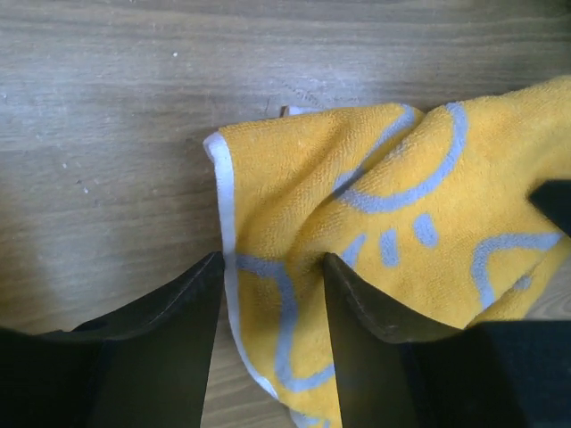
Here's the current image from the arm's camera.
line length pixel (195, 77) to pixel (112, 88) (cm) = 3
depth at pixel (529, 70) (cm) = 21
point-to-point distance pixel (227, 406)–pixel (439, 141) (cm) = 18
camera-to-pixel (195, 77) distance (cm) = 15
real distance pixel (133, 121) to pixel (529, 70) (cm) = 22
which farther pixel (439, 141) or pixel (227, 406) = pixel (227, 406)
distance from camera to pixel (145, 111) (cm) = 15
measured depth of pixel (112, 88) (cm) = 14
